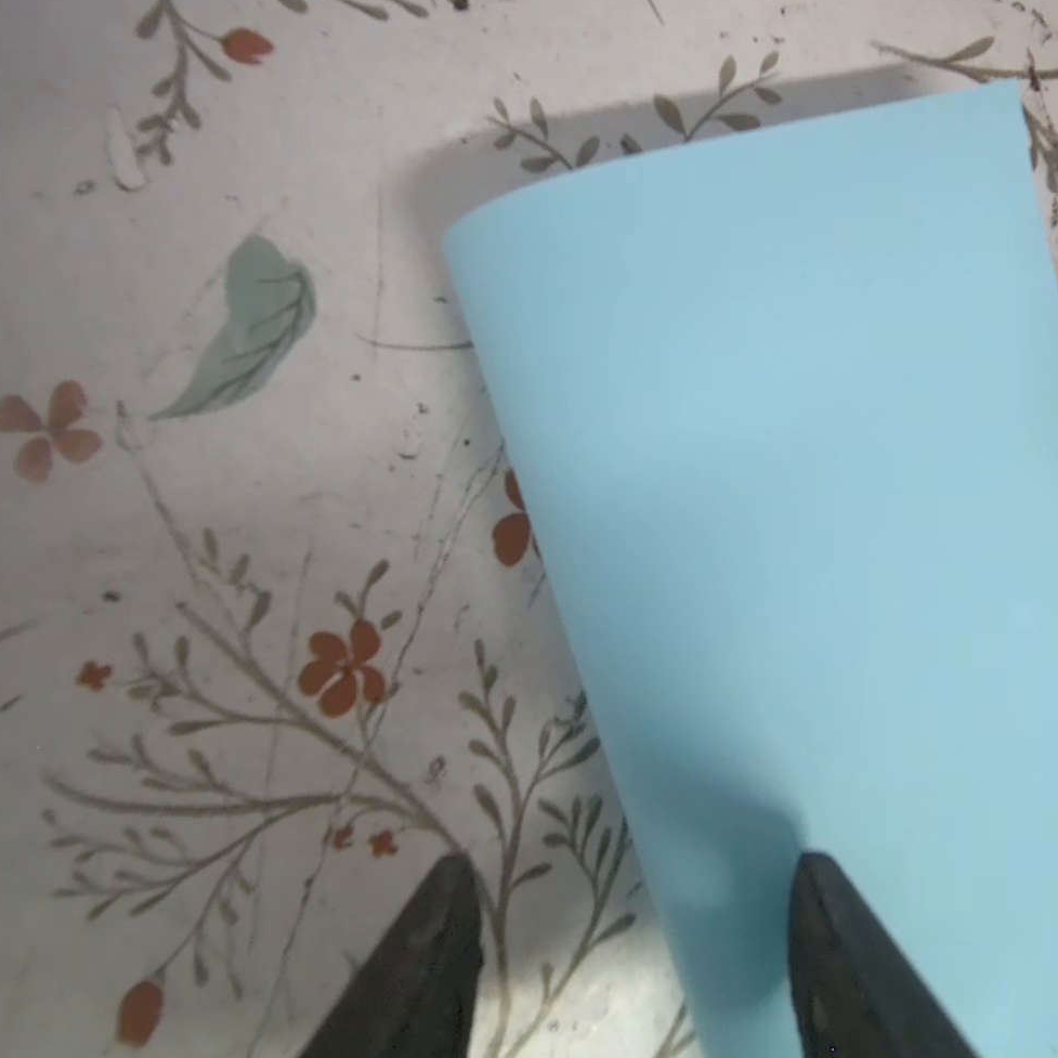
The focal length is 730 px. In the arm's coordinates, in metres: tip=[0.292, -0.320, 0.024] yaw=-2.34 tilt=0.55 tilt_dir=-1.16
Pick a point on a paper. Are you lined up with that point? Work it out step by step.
Paper: pixel (771, 335)
Spot straight below the gripper: (595, 828)
Error right in the picture ≈ 0.027 m
Error up in the picture ≈ 0.073 m
Picture right, in the arm's axes = (cos(yaw), sin(yaw)) = (cos(-2.34), sin(-2.34)) = (-0.696, -0.718)
Picture up, in the arm's axes = (-sin(yaw), cos(yaw)) = (0.718, -0.696)
Move = error right × picture right + error up × picture up = 0.027 × (-0.696, -0.718) + 0.073 × (0.718, -0.696) = (0.034, -0.070) m
New position = tip + move = (0.292, -0.320) + (0.034, -0.070) = (0.326, -0.390) m
Length of the move = √(0.034² + (-0.070)²) = 0.078 m
Lined up (within 0.02 m)? 0.078 ≥ 0.02, so no
